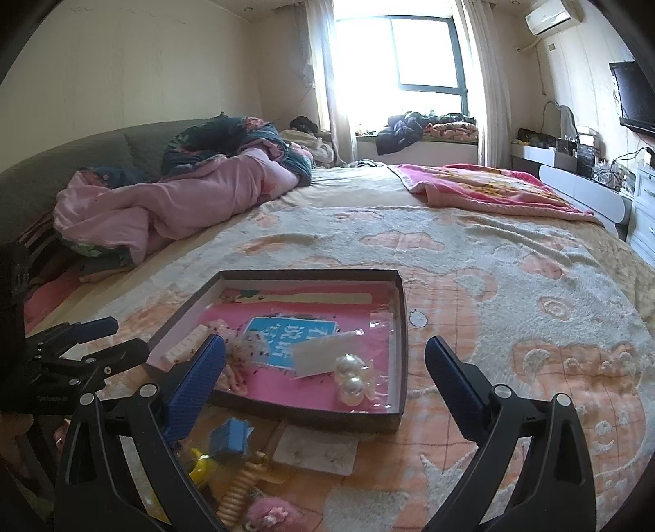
please estimate depth for the earring card at pixel (315, 450)
Reply in plain English.

The earring card at pixel (315, 450) sits about 16.2 cm away.

Give the depth of the pink blanket at pixel (491, 188) relative to the camera. Reply in plain English.

The depth is 80.3 cm.

Where along the depth axis is pixel (190, 95), counting from the camera? Reply in plain English.

That's 151.6 cm.

More than 100 cm between the camera and pixel (357, 132)?

Yes

Checking: how far is pixel (438, 83) from my camera right now? Reply in plain English.

Roughly 236.0 cm.

Along the viewing direction, how far away is pixel (317, 228)? Reply in plain English.

It's 64.1 cm away.

Is pixel (195, 194) located more distant from the camera compared to pixel (500, 173)?

No

